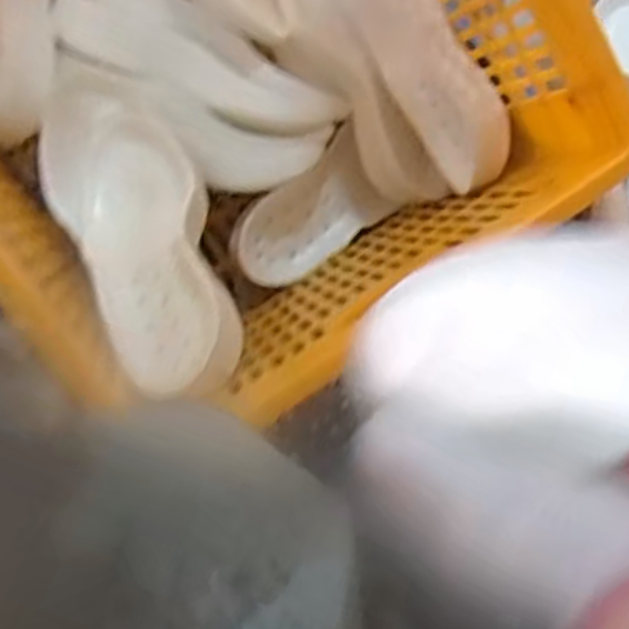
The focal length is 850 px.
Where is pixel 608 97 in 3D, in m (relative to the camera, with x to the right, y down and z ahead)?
(0.235, -0.173, 0.659)

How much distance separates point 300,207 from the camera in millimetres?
947

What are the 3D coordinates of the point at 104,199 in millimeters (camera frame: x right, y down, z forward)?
(-188, -104, 813)

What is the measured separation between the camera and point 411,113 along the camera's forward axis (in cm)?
88.1

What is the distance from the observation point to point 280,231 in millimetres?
942

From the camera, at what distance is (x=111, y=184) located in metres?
0.816

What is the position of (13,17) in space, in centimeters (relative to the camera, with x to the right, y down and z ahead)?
(-28.2, -28.2, 86.9)

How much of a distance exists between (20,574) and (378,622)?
0.498m

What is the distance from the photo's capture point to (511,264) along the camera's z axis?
38.9cm

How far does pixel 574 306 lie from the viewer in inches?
15.46

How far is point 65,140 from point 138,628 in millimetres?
441

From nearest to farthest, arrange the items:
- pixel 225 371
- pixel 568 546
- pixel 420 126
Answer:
pixel 568 546 < pixel 225 371 < pixel 420 126

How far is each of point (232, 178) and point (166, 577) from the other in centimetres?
39.1

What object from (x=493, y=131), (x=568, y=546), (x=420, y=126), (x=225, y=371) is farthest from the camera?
(x=420, y=126)

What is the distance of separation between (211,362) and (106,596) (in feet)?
0.651

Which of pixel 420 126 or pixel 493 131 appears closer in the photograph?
pixel 493 131

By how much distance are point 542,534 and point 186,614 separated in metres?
0.407

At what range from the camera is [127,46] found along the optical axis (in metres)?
0.853

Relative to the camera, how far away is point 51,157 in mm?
826

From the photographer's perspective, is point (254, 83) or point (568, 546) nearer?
point (568, 546)

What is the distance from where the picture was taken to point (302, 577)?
666mm

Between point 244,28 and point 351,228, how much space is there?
0.780ft
